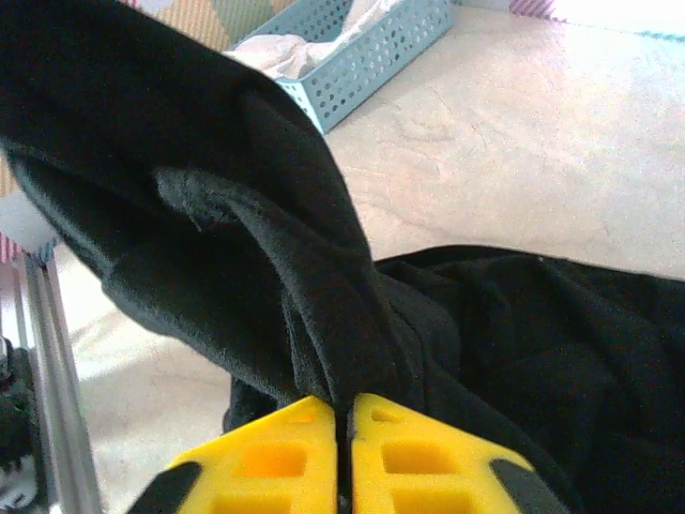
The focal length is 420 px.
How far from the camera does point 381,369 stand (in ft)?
0.305

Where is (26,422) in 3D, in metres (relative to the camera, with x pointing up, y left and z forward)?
(-0.157, 0.299, 0.399)

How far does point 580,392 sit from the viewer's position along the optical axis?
0.720ft

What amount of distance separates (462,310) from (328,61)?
0.351m

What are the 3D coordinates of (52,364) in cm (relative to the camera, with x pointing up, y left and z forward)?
(-11.5, 30.9, 45.3)

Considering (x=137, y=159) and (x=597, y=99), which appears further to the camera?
(x=597, y=99)

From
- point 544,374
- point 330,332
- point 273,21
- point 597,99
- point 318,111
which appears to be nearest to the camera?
point 330,332

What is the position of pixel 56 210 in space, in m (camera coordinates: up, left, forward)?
(0.012, 0.069, 0.101)

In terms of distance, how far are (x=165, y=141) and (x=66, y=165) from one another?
2.2 cm

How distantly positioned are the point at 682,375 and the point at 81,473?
1.445ft

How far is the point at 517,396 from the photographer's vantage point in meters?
0.227

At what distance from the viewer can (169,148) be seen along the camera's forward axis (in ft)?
0.327

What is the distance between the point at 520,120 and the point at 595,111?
6.9 cm

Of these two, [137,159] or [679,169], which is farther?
[679,169]

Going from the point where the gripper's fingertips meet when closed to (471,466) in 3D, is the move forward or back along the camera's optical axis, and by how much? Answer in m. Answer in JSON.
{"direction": "back", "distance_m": 0.032}

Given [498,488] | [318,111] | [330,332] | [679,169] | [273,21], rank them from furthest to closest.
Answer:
[273,21]
[318,111]
[679,169]
[330,332]
[498,488]

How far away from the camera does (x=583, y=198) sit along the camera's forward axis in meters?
0.358

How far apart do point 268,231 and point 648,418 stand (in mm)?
230

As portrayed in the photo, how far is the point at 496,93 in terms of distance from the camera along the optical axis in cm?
48.1

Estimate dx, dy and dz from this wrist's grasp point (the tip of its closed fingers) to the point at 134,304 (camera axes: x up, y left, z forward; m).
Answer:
(0.023, 0.053, 0.013)

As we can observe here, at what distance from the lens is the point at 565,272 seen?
276 millimetres

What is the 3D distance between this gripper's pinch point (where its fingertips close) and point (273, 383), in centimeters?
1.9

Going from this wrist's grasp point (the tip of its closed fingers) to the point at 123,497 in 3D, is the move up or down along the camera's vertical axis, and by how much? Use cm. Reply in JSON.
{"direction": "down", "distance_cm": 15.4}

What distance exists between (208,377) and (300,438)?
1.085 ft

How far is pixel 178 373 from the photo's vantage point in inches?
15.22

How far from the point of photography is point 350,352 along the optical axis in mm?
88

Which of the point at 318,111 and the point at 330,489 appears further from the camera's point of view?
the point at 318,111
